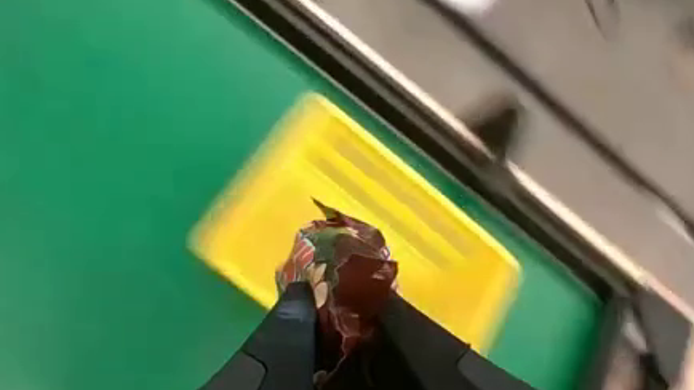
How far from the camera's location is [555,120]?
5.722 feet

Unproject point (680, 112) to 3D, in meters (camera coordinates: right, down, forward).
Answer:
(1.205, -0.295, 2.022)

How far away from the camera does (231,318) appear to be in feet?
0.964

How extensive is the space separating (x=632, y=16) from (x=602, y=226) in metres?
0.902

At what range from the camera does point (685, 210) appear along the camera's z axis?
1.869 meters

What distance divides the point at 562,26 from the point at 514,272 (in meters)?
1.817

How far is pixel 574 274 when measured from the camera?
0.407 m

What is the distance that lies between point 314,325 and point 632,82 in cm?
217.4

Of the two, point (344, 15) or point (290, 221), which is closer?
point (290, 221)

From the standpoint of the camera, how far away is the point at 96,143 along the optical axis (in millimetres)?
292

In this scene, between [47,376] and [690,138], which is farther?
[690,138]

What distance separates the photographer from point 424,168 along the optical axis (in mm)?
380

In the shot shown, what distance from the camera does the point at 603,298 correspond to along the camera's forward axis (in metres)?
0.408

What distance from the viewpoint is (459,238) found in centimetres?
32.3

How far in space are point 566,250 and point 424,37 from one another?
132.1 centimetres

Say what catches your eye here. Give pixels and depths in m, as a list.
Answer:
- yellow basket [430, 235]: 0.332 m
- dark brown bar [346, 278]: 0.096 m

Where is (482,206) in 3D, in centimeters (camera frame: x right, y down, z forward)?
(9.6, 0.9, 38.8)

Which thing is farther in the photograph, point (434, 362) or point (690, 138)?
point (690, 138)
